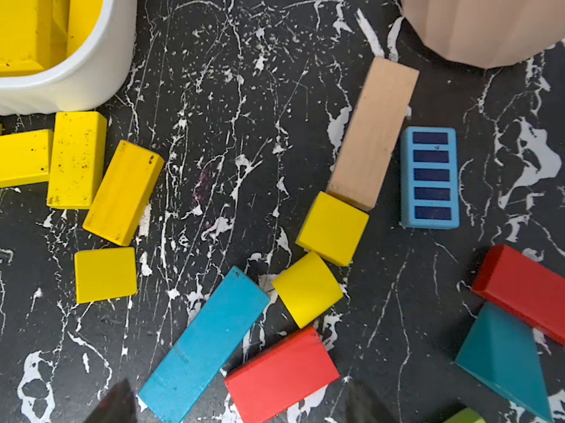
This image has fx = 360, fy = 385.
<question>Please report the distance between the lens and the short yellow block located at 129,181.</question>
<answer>23.3 cm.</answer>
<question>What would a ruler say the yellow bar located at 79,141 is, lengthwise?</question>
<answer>Looks like 6.1 cm.</answer>
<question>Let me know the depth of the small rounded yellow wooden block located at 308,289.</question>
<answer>I'd estimate 20.1 cm.</answer>
